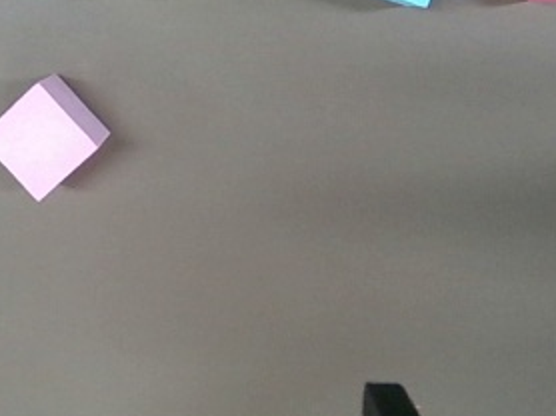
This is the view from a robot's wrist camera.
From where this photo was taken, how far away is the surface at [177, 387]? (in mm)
642mm
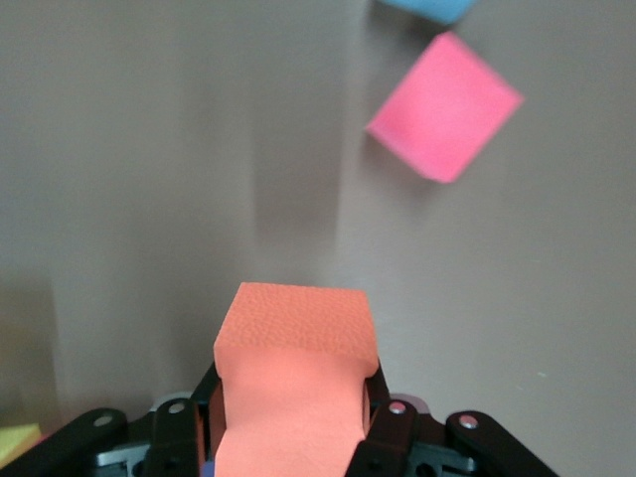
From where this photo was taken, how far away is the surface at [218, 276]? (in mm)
313mm
